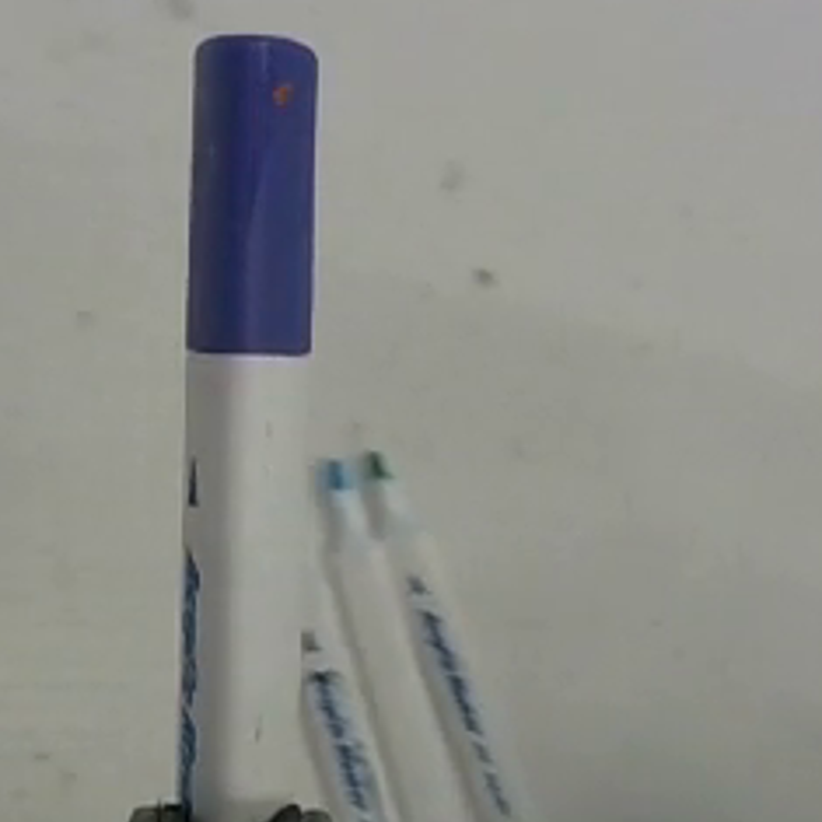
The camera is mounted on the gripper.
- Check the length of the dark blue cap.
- 27 mm
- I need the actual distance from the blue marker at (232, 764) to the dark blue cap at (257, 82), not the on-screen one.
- 63 mm
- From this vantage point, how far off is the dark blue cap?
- 120 mm
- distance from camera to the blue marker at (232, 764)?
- 131 mm
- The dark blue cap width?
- 11 mm
